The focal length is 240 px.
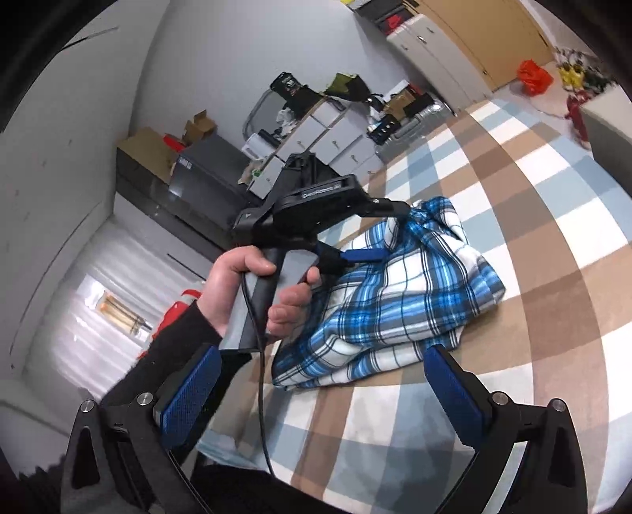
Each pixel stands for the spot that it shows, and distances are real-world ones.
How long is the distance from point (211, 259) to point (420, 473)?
2570mm

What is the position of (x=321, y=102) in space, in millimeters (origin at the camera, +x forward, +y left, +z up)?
(1083, 7, 936)

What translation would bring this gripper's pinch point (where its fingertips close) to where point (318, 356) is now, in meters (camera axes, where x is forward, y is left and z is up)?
(0.099, 0.005, -0.041)

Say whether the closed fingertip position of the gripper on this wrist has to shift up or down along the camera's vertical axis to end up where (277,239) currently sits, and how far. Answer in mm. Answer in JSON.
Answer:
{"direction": "up", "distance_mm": 71}

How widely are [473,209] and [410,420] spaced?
0.231 meters

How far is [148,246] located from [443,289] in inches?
120.64

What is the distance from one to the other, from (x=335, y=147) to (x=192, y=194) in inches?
48.48

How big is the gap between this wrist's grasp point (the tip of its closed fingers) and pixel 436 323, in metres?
0.093

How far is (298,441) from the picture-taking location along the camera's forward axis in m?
0.251

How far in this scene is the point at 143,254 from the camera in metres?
2.287

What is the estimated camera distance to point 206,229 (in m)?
2.077

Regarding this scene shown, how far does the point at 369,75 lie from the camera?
1.120m

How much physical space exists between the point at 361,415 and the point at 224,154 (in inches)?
77.95

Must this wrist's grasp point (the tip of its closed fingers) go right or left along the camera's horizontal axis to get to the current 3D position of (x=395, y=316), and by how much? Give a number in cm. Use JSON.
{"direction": "right", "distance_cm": 5.6}

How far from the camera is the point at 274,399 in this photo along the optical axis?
344mm

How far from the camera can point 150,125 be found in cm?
158.0

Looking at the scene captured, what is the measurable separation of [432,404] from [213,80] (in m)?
2.114

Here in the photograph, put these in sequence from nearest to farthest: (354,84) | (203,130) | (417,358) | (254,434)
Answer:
(417,358), (254,434), (354,84), (203,130)

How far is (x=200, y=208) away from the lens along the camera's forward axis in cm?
183.0

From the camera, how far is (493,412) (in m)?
0.057

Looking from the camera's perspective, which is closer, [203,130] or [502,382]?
[502,382]

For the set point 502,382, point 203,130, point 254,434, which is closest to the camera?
point 502,382

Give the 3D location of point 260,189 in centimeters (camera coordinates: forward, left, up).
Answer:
(154.6, 41.8, 58.4)

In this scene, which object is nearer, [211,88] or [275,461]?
[275,461]

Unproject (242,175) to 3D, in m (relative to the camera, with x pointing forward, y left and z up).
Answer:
(1.625, 0.588, 0.736)

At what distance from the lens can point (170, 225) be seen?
2095 millimetres

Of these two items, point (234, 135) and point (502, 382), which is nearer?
point (502, 382)
